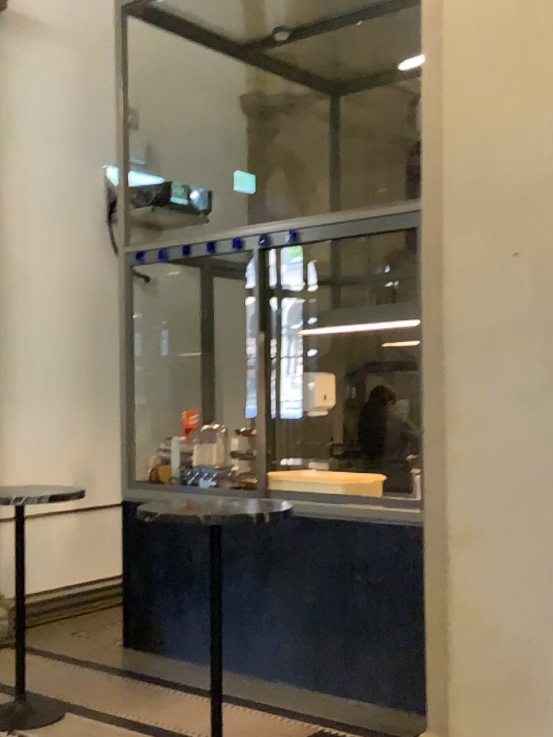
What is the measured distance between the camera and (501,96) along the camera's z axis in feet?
11.4

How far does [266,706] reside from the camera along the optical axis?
4.93 m

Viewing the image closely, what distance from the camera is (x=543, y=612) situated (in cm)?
336

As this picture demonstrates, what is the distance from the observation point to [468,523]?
138 inches

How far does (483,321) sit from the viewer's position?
3508 millimetres

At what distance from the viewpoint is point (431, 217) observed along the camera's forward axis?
371 cm

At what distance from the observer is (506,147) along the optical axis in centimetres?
347

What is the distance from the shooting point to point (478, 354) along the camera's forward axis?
3.51 m

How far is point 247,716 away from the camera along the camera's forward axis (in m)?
4.79
